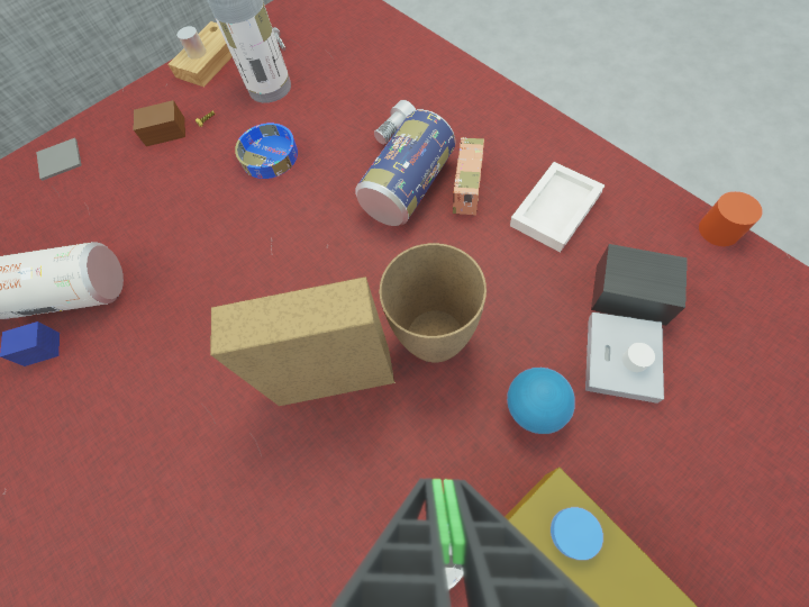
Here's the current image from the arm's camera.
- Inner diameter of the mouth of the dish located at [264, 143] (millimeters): 68
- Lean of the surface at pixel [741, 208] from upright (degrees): 90
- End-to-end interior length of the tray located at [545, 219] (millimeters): 76
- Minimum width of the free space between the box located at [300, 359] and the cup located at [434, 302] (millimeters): 5
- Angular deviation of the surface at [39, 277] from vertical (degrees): 64
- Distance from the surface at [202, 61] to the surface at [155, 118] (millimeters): 121
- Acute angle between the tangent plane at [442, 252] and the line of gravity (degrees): 2
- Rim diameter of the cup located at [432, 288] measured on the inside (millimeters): 83
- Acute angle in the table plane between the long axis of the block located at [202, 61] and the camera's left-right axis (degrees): 63
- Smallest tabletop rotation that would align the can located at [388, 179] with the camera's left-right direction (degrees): 61
